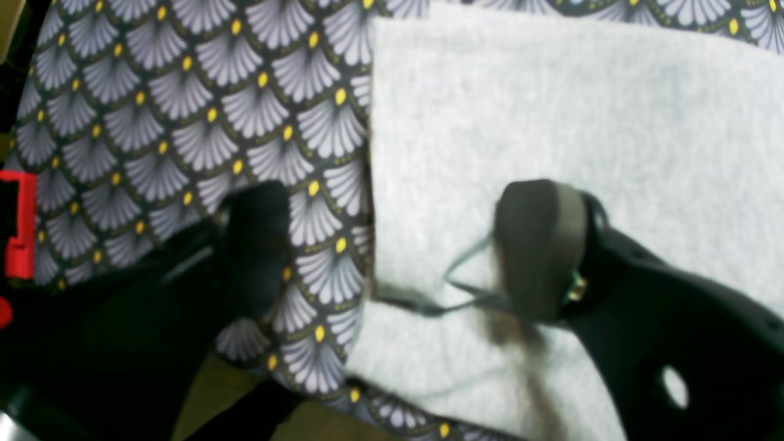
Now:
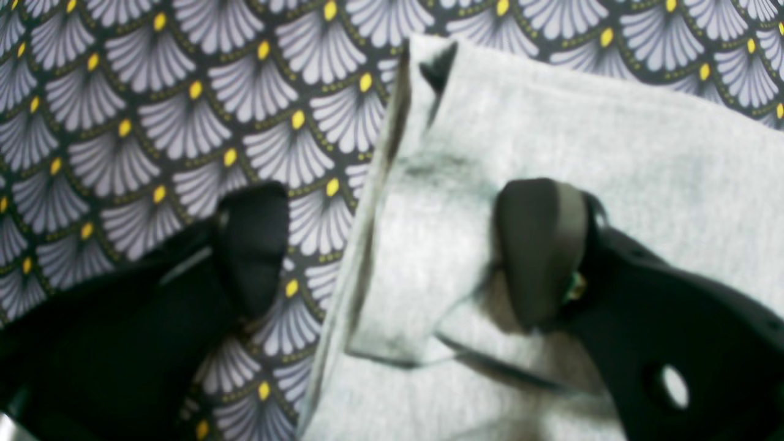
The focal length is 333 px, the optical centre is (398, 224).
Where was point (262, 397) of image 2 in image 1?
[318, 338]
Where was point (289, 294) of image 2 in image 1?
[339, 250]
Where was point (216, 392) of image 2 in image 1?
[282, 331]
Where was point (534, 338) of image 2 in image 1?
hidden
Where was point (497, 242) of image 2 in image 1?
on the gripper
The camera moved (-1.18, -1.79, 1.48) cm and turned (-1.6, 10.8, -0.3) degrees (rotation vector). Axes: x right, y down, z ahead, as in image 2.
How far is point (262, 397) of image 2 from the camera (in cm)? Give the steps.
Match in image 1: (318, 338)
Lens distortion: small
Corrected for the turn = (318, 338) rotated by (1.6, -10.8, 0.3) degrees = (248, 334)
Parallax in y = 334 - 397 = -63 px
Pixels from centre = 334 - 224 = 110 px
Depth = (focal length * move down - pixels from centre * move ahead) / parallax = (333 * (-1.79) - 110 * 1.48) / (-63) = (-596.07 - 162.8) / (-63) = -758.87 / (-63) = 12.0 cm
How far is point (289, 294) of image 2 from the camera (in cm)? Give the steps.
Match in image 1: (339, 250)
Lens distortion: small
Corrected for the turn = (339, 250) rotated by (1.6, -10.8, 0.3) degrees = (271, 241)
Parallax in y = 241 - 294 = -53 px
Pixels from centre = 241 - 224 = 17 px
Depth = (focal length * move down - pixels from centre * move ahead) / parallax = (333 * (-1.79) - 17 * 1.48) / (-53) = (-596.07 - 25.16) / (-53) = -621.23 / (-53) = 11.7 cm
